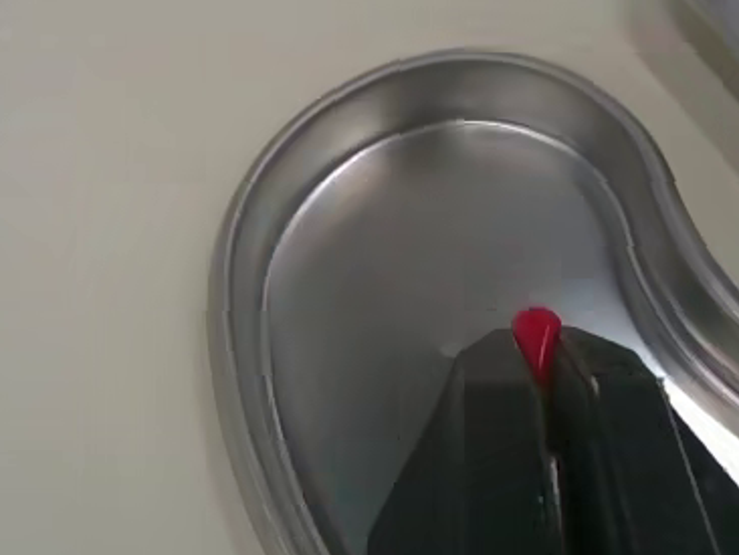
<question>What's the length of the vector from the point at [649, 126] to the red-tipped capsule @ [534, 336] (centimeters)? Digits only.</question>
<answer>14.2</answer>
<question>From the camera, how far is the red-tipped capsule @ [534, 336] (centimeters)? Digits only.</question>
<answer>9.4</answer>
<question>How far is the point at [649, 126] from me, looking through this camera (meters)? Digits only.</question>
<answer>0.213</answer>
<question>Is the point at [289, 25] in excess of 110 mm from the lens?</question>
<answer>yes</answer>
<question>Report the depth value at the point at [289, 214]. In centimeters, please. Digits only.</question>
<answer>20.5</answer>
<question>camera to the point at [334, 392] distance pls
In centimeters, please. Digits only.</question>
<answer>18.3</answer>
